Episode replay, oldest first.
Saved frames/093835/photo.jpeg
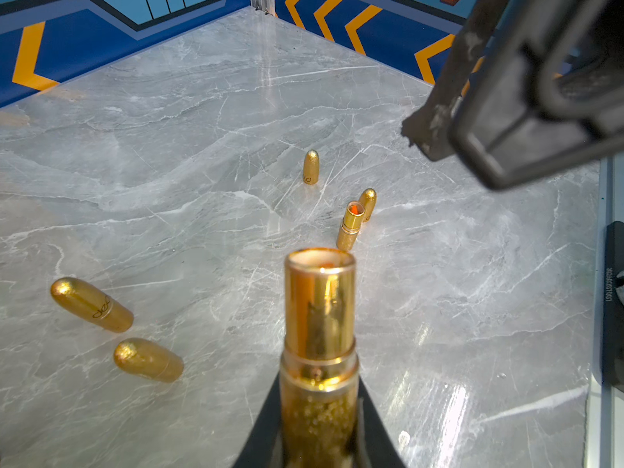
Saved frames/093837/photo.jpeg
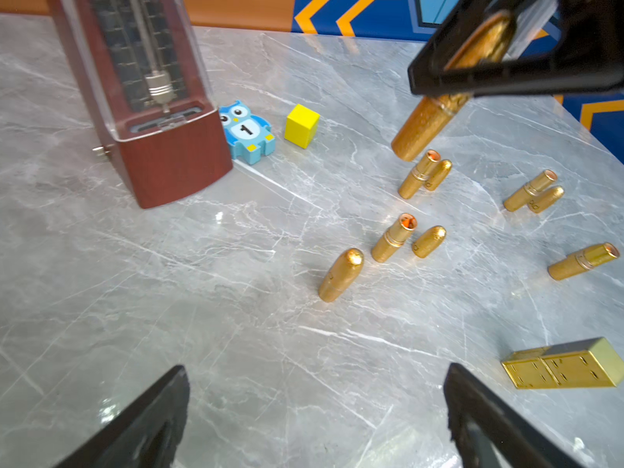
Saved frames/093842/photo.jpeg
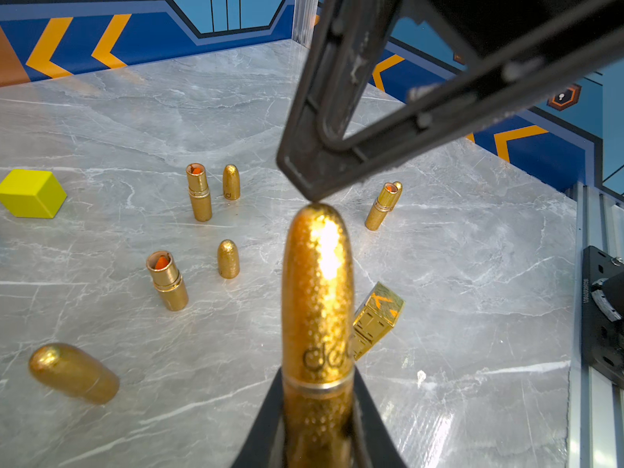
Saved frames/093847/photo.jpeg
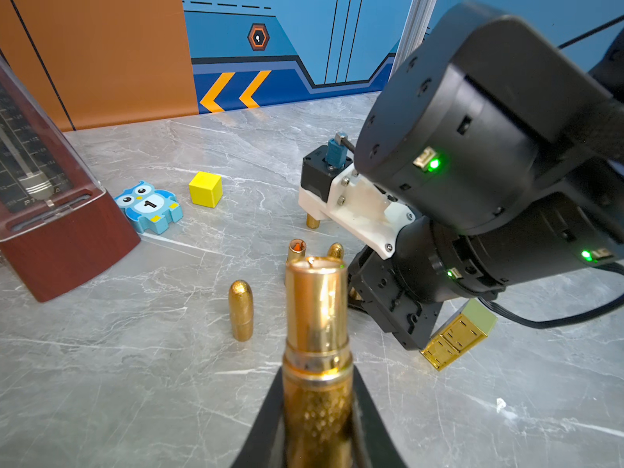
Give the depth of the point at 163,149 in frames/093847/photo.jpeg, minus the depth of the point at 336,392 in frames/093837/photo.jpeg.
211 millimeters
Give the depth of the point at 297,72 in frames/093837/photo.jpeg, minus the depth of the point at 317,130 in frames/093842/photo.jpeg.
322 millimeters
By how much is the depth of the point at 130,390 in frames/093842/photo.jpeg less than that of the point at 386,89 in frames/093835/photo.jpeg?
250 millimeters
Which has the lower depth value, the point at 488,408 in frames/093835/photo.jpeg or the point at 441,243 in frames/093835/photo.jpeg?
the point at 488,408 in frames/093835/photo.jpeg
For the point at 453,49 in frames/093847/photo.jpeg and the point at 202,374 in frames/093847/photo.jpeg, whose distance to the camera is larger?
the point at 202,374 in frames/093847/photo.jpeg
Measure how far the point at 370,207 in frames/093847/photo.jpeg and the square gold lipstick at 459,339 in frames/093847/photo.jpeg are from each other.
129 millimeters
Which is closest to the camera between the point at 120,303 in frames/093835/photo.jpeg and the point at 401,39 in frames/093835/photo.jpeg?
the point at 120,303 in frames/093835/photo.jpeg
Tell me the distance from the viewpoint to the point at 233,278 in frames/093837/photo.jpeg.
224 millimeters
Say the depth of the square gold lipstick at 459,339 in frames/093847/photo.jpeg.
216 millimeters
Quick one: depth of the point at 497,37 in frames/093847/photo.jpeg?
75 millimeters
